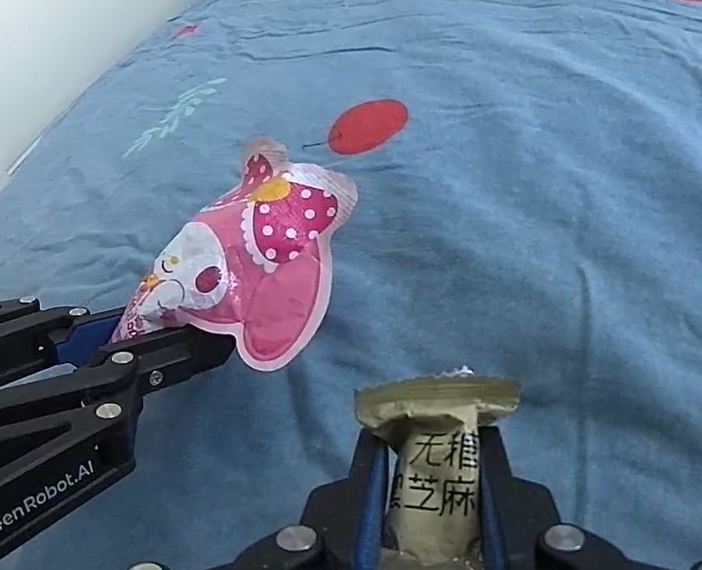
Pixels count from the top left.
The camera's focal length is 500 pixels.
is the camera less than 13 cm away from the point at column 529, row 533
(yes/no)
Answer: yes
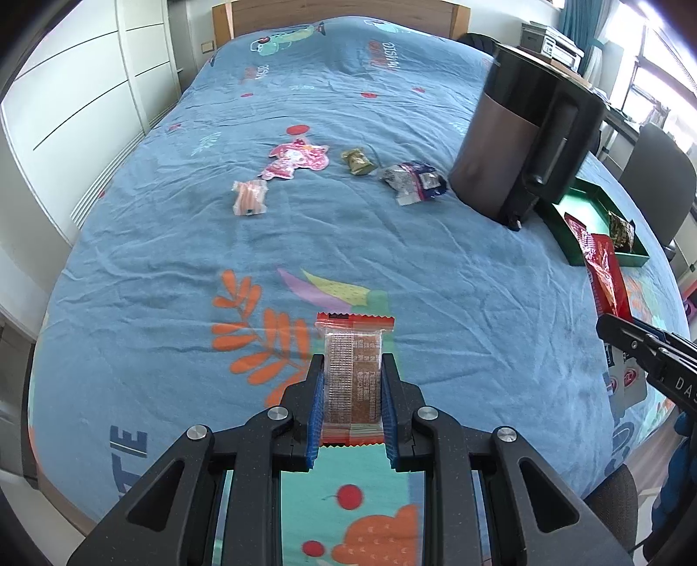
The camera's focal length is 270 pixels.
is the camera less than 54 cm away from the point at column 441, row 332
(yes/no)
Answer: yes
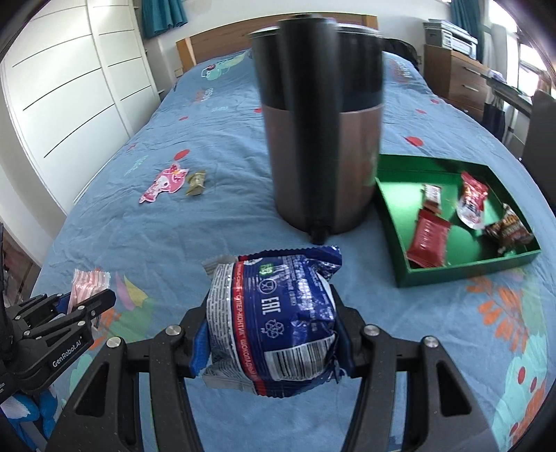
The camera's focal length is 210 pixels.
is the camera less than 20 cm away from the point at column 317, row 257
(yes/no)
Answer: yes
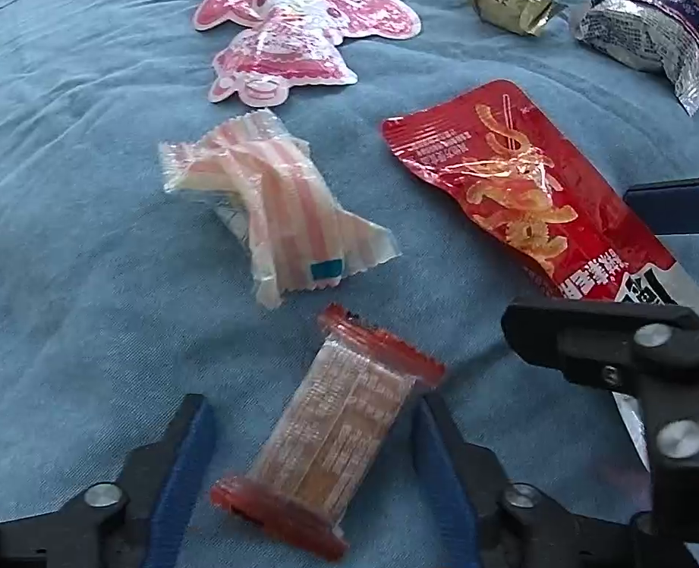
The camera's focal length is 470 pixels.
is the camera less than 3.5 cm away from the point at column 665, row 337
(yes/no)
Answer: no
